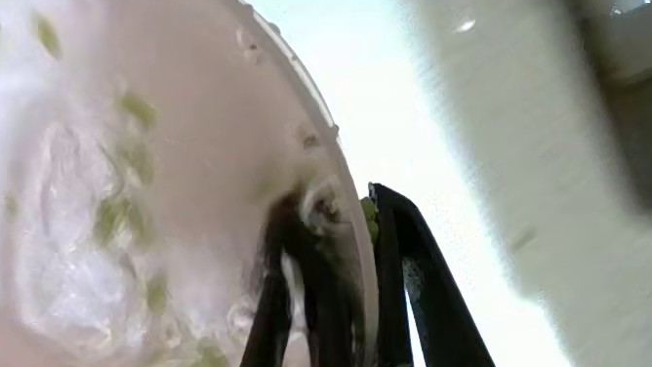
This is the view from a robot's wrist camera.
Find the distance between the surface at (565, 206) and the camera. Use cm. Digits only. 34.8
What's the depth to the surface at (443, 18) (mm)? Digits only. 333
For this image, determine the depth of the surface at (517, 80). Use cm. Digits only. 33.5
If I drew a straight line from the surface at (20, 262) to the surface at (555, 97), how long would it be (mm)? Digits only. 271
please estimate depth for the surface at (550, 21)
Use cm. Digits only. 33.4
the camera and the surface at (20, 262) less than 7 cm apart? no
